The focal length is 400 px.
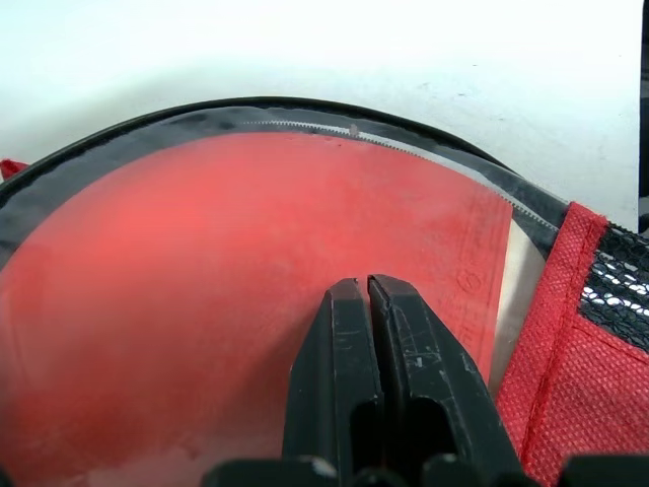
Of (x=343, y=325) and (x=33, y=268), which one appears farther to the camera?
(x=33, y=268)

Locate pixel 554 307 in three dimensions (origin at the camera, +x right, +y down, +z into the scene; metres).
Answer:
(0.065, 0.018, 0.112)

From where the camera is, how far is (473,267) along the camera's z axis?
12.3 cm

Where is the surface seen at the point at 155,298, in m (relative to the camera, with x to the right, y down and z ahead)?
(-0.046, 0.014, 0.107)

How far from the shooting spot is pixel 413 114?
188 mm

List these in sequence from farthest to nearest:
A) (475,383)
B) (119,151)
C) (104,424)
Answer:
1. (119,151)
2. (104,424)
3. (475,383)

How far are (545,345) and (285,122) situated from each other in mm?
123

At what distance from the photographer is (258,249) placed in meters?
0.118

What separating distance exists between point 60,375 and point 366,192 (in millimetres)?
101

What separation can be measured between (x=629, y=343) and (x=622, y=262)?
25 mm

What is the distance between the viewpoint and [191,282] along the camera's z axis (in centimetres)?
11.0

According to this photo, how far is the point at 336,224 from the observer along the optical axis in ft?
0.409

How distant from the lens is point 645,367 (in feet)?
0.332

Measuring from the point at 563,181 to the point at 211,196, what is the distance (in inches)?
5.50

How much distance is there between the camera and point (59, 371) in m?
0.096

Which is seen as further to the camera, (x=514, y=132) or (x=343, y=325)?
(x=514, y=132)

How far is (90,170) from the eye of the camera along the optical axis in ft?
0.452

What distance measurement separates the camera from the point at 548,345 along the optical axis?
10.6 cm

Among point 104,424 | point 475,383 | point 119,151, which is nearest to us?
point 475,383

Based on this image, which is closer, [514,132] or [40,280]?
[40,280]

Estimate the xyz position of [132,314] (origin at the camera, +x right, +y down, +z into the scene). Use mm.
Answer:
(-51, 18, 104)
